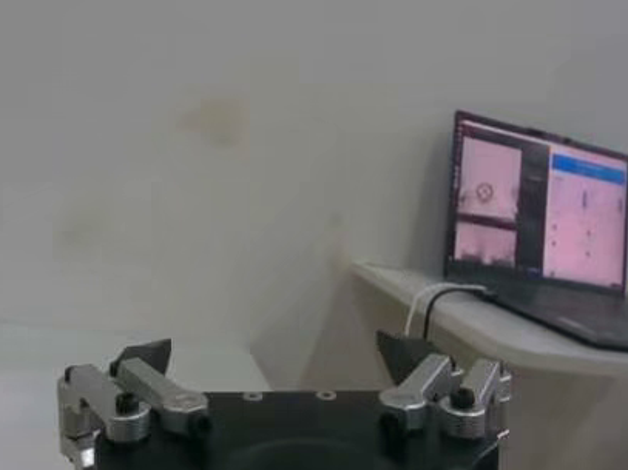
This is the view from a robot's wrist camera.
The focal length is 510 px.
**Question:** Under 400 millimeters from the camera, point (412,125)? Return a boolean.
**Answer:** false

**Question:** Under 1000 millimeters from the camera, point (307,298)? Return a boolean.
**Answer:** true

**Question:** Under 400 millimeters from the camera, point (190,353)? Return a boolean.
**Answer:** false

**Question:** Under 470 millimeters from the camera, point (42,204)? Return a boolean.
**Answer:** false

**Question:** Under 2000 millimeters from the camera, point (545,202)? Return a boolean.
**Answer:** true

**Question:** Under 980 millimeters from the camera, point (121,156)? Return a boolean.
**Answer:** true

